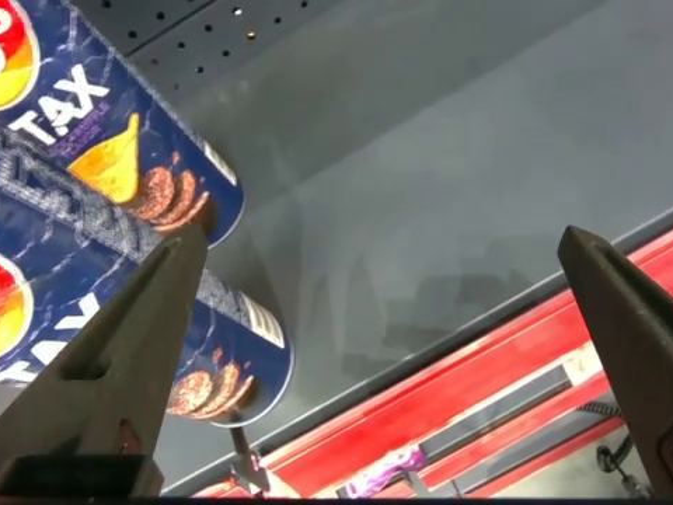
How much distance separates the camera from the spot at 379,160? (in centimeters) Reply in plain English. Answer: The camera is 30.0 centimeters from the spot at 379,160.
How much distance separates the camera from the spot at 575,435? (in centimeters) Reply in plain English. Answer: The camera is 93.6 centimeters from the spot at 575,435.
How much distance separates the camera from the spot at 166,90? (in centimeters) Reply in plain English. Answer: The camera is 38.9 centimeters from the spot at 166,90.
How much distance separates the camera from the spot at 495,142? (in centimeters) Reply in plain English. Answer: The camera is 27.7 centimeters from the spot at 495,142.
